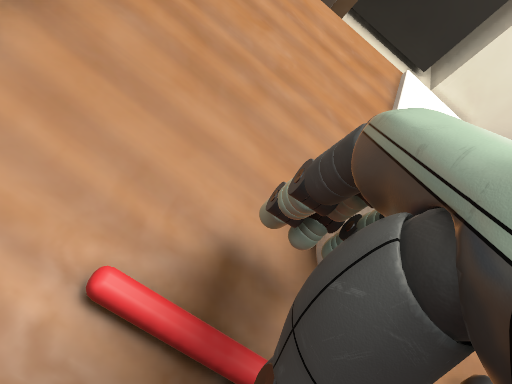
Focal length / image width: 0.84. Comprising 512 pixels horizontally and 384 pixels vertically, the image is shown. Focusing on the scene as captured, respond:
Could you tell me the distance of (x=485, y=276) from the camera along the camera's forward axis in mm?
73

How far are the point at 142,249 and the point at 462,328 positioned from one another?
0.618 ft

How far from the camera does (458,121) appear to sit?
4.66 inches

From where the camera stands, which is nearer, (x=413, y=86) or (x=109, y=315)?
(x=109, y=315)

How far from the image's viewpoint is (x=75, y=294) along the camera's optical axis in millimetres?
210

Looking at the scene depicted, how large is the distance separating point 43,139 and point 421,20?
162.0 cm

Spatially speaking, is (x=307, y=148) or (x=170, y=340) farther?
(x=307, y=148)

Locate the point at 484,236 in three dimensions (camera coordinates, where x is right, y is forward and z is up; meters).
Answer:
(0.041, 0.076, -0.008)

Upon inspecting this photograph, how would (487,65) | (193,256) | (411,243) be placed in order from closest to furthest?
(411,243) < (193,256) < (487,65)

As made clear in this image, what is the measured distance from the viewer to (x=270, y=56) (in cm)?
42.2

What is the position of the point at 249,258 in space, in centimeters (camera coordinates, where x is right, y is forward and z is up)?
(-0.4, 28.0, -4.3)

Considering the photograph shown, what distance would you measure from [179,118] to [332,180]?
0.17 metres

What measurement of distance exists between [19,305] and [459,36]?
1721mm

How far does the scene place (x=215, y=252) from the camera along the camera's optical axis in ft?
0.88

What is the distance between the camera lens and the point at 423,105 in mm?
543

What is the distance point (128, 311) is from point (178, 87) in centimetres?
18.1

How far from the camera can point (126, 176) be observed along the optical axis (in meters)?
0.26

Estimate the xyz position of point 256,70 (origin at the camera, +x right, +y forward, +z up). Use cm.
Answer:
(0.0, 39.6, 11.2)

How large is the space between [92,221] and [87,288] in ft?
0.14

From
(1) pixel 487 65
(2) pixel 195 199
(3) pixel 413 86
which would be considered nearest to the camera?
(2) pixel 195 199

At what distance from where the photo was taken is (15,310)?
0.630ft

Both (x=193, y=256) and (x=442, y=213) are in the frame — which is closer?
(x=442, y=213)

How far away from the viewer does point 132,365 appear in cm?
20.7
